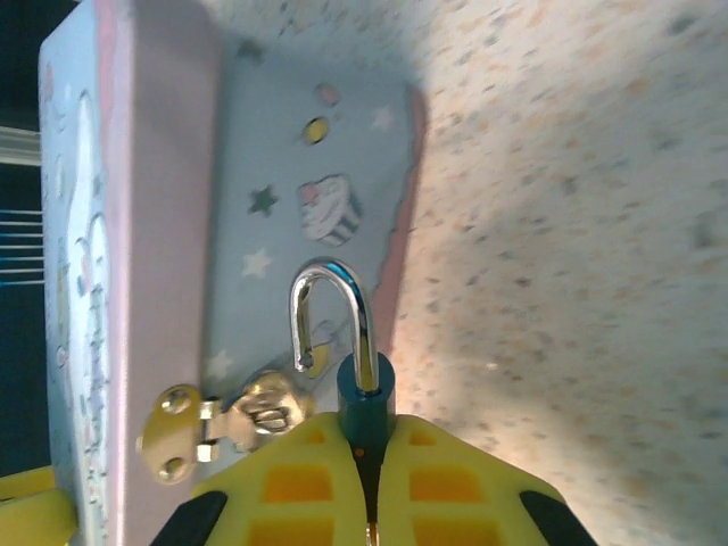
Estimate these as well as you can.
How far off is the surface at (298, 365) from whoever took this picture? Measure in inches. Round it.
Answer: 4in
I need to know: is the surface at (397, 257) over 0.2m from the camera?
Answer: No
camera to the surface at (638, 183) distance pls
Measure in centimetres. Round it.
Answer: 8cm
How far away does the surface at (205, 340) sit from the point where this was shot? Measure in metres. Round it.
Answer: 0.09m
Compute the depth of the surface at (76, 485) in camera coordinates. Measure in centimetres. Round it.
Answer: 14cm
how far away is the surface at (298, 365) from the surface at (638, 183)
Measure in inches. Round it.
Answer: 3in
